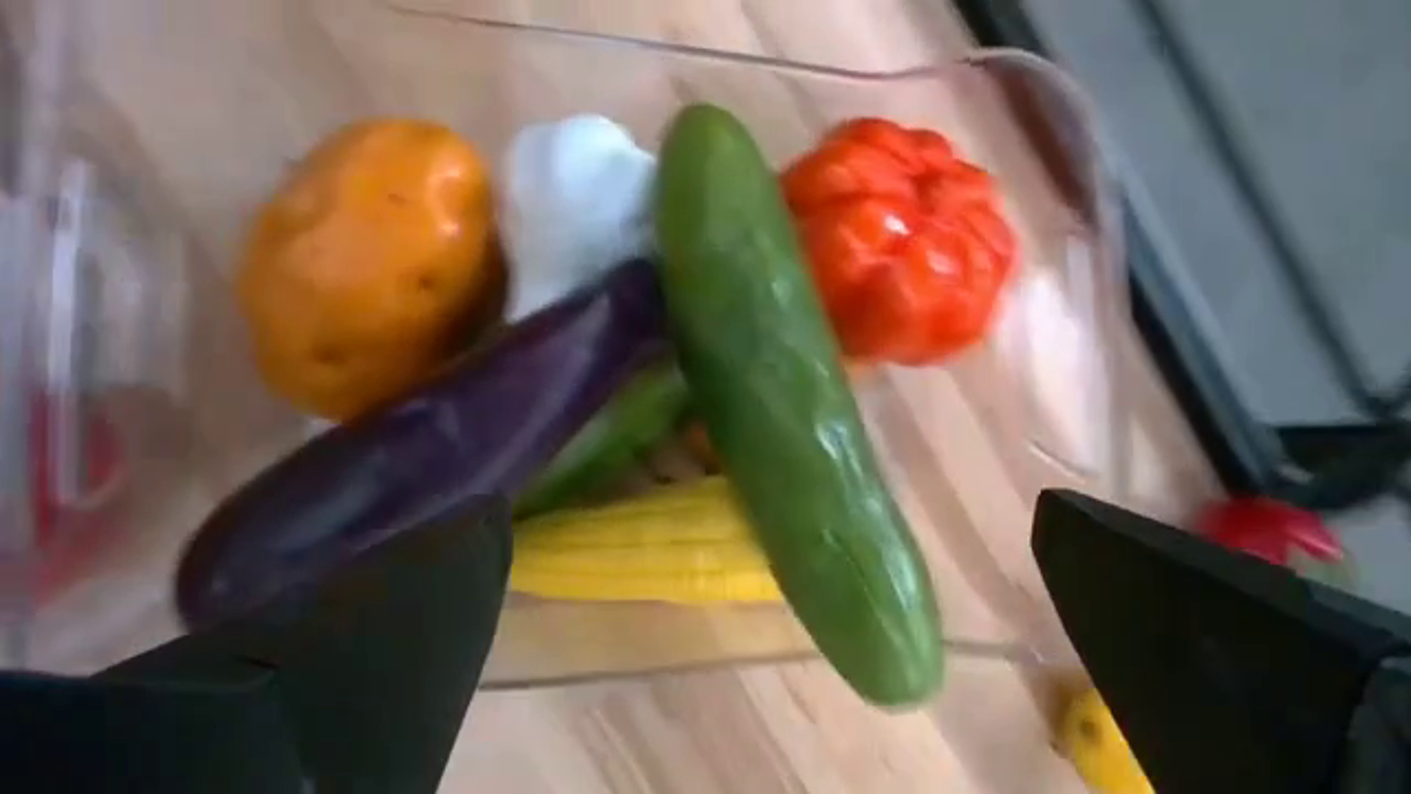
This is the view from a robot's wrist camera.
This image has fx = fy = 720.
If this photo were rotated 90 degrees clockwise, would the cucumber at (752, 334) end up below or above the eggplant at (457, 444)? below
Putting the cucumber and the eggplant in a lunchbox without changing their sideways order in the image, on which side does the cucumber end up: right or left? right
